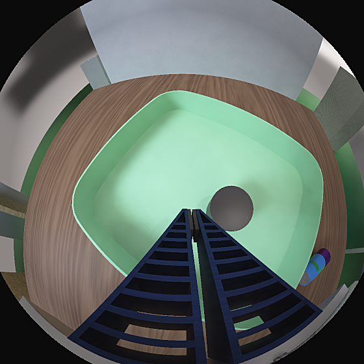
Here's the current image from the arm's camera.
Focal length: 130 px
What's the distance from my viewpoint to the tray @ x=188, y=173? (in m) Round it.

0.16 m

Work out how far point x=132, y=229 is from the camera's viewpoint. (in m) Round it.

0.14 m

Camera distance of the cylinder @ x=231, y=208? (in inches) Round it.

4 in

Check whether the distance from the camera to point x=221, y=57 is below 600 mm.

yep

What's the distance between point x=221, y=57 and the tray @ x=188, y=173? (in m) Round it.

0.49 m

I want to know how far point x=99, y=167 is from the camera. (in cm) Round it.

15 cm

